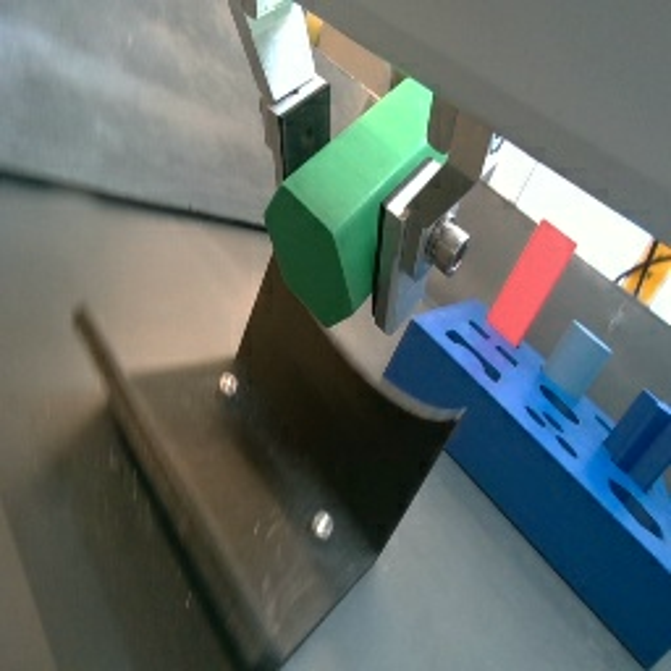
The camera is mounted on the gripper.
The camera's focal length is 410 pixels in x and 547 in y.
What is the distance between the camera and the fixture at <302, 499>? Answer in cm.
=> Roughly 19.7 cm.
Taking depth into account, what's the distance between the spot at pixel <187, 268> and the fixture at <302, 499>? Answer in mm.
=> approx 171 mm
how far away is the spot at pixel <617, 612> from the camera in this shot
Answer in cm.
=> Around 26.8 cm.
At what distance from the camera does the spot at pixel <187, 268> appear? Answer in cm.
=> 30.4 cm, roughly.
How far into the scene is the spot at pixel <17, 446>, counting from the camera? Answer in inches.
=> 6.0 in, roughly.
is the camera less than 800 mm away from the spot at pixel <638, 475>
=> Yes.
